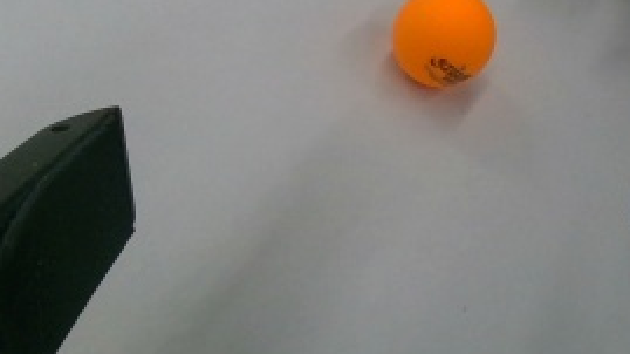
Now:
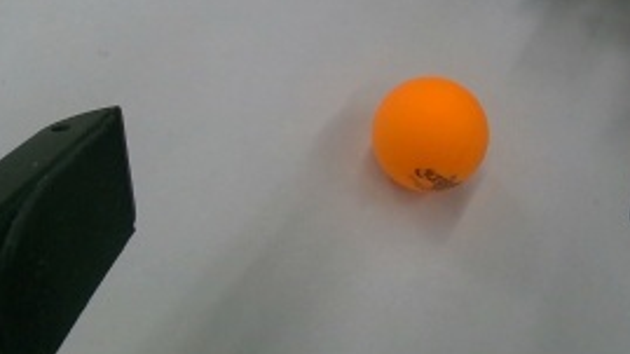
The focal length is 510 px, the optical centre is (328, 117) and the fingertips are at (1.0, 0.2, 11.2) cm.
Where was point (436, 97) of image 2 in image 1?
[452, 0]
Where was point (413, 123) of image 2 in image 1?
[431, 19]
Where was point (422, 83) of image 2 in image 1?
out of view
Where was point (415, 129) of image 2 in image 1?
[432, 24]
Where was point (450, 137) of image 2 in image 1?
[463, 34]
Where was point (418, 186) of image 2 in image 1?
[431, 78]
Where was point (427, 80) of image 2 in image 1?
out of view
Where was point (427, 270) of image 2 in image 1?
[436, 153]
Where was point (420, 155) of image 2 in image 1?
[435, 48]
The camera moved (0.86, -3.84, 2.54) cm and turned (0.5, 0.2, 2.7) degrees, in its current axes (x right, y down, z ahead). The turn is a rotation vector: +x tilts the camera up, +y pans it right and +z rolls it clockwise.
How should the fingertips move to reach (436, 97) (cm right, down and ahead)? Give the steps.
Same point in image 1: (452, 0)
Lens distortion: small
Corrected for the turn = (452, 0) rotated by (-0.5, -0.2, -2.7) degrees = (444, -1)
Parallax in y = -1 - 97 = -98 px
Pixels from centre = -1 - 117 = -118 px
Depth = (focal length * move down - pixels from centre * move ahead) / parallax = (510 * (-3.84) - (-118) * 2.54) / (-98) = (-1958.4 - (-299.72)) / (-98) = -1658.68 / (-98) = 16.9 cm
Right of the camera = (x - centre x) * depth / focal length = (436 - 328) * 16.9 / 510 = 3.6 cm
Down from the camera = (y - centre y) * depth / focal length = (97 - 117) * 16.9 / 510 = -0.7 cm
From the fingertips = (right, down, depth) - fingertips = (3.6, -0.7, 16.9) - (1.0, 0.2, 11.2) = (2.6, -0.9, 5.7) cm
Between the fingers? no
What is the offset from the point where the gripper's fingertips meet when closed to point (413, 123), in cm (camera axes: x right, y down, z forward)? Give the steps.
Same point in image 1: (431, 19)
Lens distortion: small
Corrected for the turn = (431, 19) rotated by (-0.5, -0.2, -2.7) degrees = (424, 19)
Parallax in y = 19 - 123 = -104 px
Pixels from centre = 19 - 117 = -98 px
Depth = (focal length * move down - pixels from centre * move ahead) / parallax = (510 * (-3.84) - (-98) * 2.54) / (-104) = (-1958.4 - (-248.92)) / (-104) = -1709.48 / (-104) = 16.4 cm
Right of the camera = (x - centre x) * depth / focal length = (413 - 328) * 16.4 / 510 = 2.7 cm
Down from the camera = (y - centre y) * depth / focal length = (123 - 117) * 16.4 / 510 = 0.2 cm
From the fingertips = (right, down, depth) - fingertips = (2.7, 0.2, 16.4) - (1.0, 0.2, 11.2) = (1.7, 0.0, 5.2) cm
Between the fingers? no
